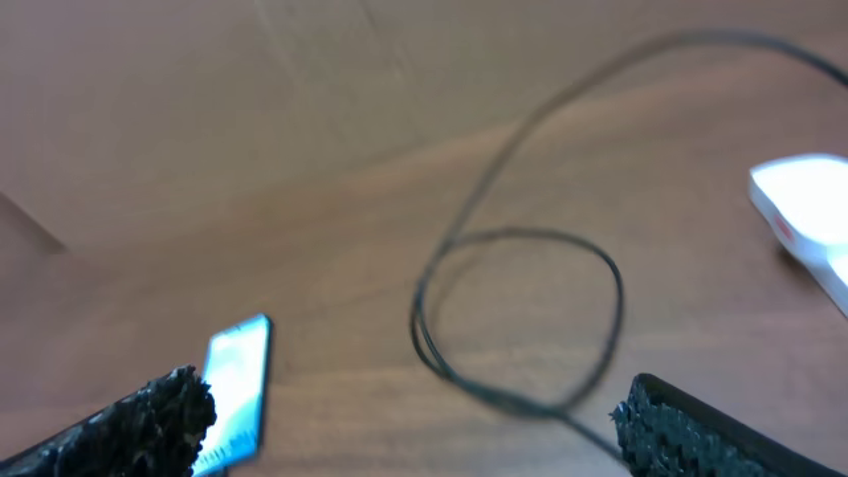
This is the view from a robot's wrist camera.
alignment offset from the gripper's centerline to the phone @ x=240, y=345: left by 0.20 m; down by 0.23 m
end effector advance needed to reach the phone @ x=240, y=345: 0.30 m
